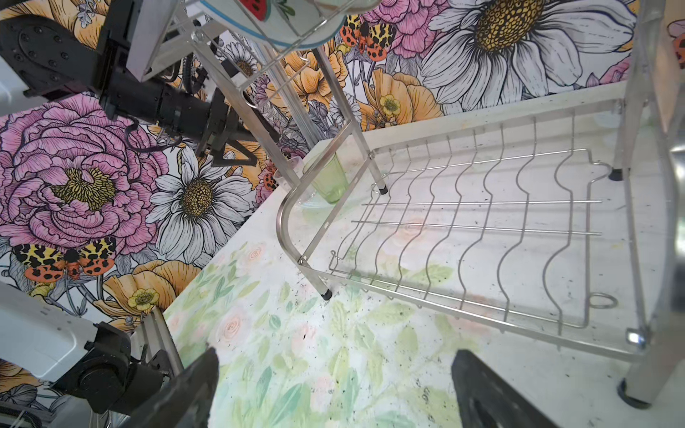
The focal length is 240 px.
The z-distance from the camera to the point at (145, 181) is 24.4 inches.
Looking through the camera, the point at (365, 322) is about 12.5 inches away.
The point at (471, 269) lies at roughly 11.5 inches from the camera.
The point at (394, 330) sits 11.4 inches from the camera.
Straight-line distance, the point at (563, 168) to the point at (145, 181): 33.5 inches.
